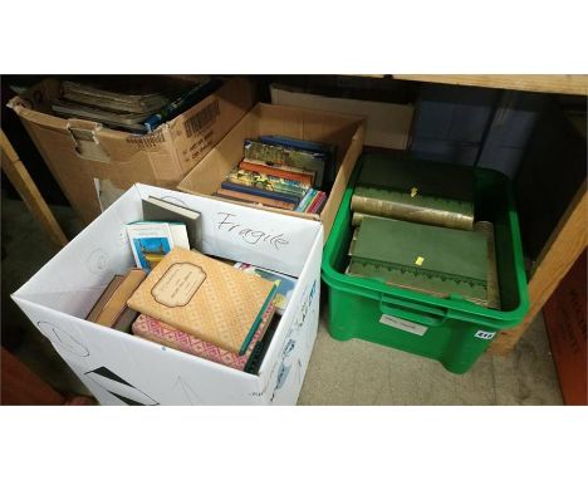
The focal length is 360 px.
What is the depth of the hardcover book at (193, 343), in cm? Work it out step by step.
Endpoints: (131, 331), (273, 318)
Actual span: about 24.4 cm
Apparent span = sqrt((273 - 131)^2 + (331 - 318)^2) = 143 px
Depth = focal length * actual span / apparent span = 360 * 24.4 / 143 = 61.4 cm
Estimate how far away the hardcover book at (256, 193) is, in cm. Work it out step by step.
Endpoints: (221, 184), (301, 199)
Actual span: about 22.8 cm
Apparent span = sqrt((301 - 221)^2 + (199 - 184)^2) = 81 px
Depth = focal length * actual span / apparent span = 360 * 22.8 / 81 = 101.3 cm
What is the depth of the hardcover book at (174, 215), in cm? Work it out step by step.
Endpoints: (142, 199), (200, 234)
Actual span: about 15.4 cm
Apparent span = sqrt((200 - 142)^2 + (234 - 199)^2) = 68 px
Depth = focal length * actual span / apparent span = 360 * 15.4 / 68 = 81.5 cm
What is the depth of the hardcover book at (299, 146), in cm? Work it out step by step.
Endpoints: (265, 135), (332, 182)
Actual span: about 25.7 cm
Apparent span = sqrt((332 - 265)^2 + (182 - 135)^2) = 82 px
Depth = focal length * actual span / apparent span = 360 * 25.7 / 82 = 112.8 cm
